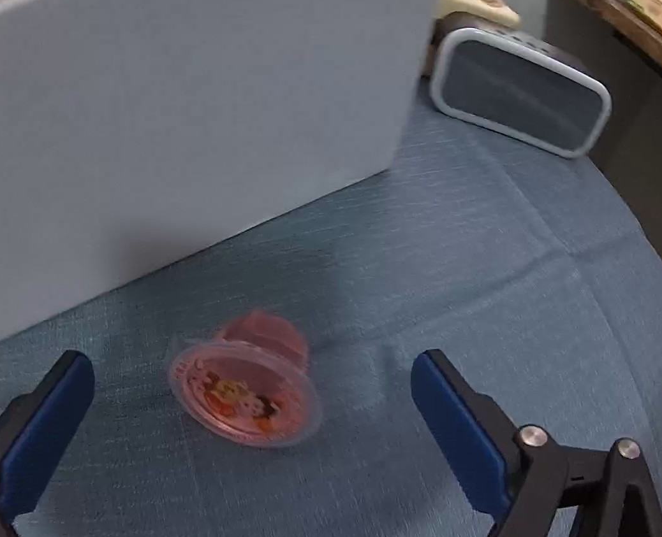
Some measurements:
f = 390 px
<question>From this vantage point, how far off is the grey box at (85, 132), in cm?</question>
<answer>8.4 cm</answer>
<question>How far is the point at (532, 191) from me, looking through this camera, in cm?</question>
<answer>22.9 cm</answer>
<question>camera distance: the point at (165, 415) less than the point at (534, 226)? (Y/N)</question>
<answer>Y</answer>
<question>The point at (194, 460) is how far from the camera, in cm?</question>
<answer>11.8 cm</answer>
